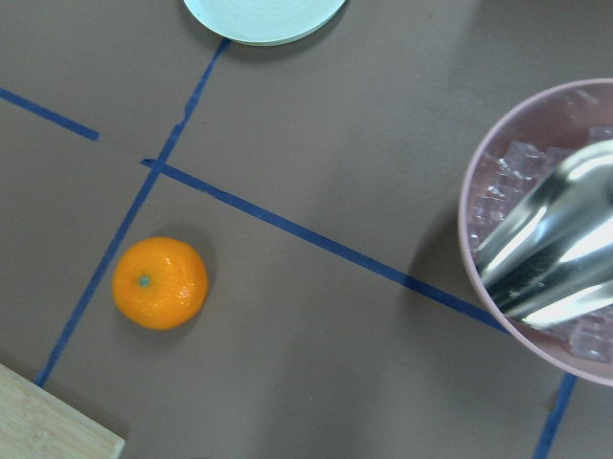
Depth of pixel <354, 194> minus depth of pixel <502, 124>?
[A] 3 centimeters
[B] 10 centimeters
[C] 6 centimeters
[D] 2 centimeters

[B] 10 centimeters

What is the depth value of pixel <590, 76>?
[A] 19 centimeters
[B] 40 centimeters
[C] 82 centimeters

[B] 40 centimeters

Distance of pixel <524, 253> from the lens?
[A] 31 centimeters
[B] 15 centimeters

[A] 31 centimeters

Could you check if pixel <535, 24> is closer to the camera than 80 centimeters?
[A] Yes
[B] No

[A] Yes

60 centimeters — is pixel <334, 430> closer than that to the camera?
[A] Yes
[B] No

[A] Yes

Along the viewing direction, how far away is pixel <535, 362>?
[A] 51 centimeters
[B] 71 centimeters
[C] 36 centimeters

[C] 36 centimeters

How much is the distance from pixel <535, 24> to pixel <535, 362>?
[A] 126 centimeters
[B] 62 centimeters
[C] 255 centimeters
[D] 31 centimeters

[D] 31 centimeters

